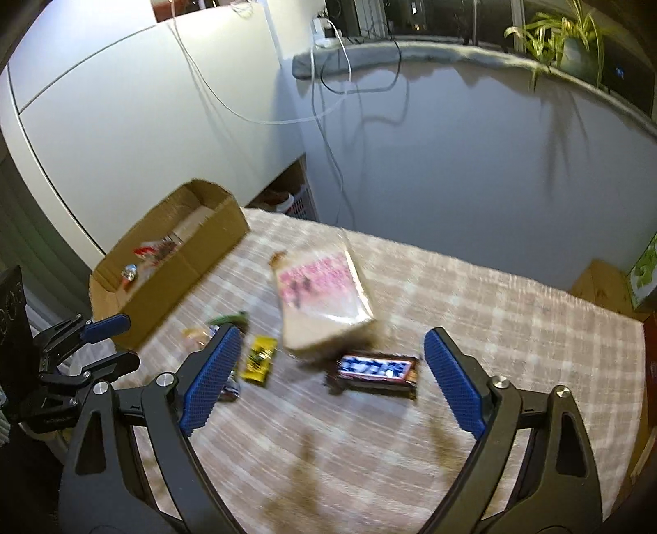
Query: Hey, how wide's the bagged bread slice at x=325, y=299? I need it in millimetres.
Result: Best guess: 75 mm.
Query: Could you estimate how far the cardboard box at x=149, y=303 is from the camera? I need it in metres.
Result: It's 0.246 m away.
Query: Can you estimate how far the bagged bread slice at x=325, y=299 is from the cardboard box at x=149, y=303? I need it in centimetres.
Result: 21.9 cm or so.
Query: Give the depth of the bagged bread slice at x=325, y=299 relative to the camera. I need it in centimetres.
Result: About 20.7 cm from the camera.
